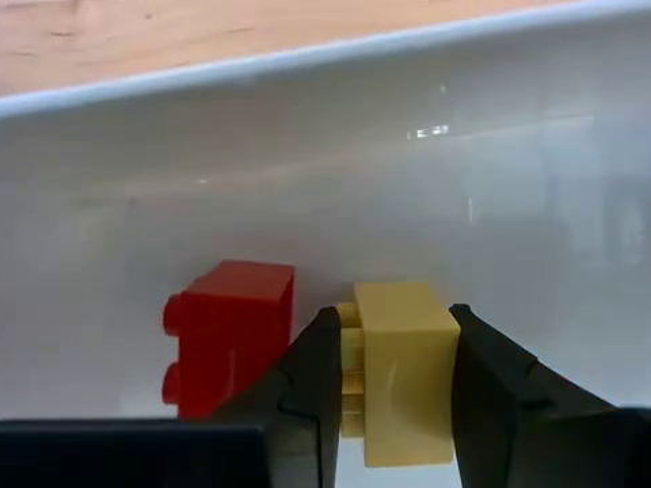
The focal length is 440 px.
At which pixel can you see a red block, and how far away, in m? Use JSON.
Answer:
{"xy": [231, 334], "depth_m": 0.092}

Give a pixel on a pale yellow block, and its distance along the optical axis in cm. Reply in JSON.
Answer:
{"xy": [406, 369], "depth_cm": 8.4}

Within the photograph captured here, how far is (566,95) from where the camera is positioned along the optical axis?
0.362ft

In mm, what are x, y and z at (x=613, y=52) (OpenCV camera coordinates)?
(74, -49, 109)

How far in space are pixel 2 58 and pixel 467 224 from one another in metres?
0.13

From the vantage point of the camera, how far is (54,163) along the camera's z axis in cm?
12.2

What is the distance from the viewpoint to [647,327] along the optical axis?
0.389 ft

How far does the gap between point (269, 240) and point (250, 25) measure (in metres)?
0.06

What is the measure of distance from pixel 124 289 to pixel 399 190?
8.2 cm

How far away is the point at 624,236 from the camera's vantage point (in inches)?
4.52

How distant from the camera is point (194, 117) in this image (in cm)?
11.7

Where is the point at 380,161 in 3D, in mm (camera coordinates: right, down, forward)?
(15, -21, 115)

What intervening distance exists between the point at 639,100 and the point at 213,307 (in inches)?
4.61

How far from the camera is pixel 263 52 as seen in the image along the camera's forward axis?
0.11 m

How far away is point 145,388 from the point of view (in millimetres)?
129

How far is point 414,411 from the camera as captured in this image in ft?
0.28

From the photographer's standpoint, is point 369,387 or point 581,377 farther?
point 581,377

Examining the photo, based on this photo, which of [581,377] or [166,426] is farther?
[581,377]

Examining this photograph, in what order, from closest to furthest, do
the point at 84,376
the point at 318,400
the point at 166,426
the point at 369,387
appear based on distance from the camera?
1. the point at 166,426
2. the point at 318,400
3. the point at 369,387
4. the point at 84,376
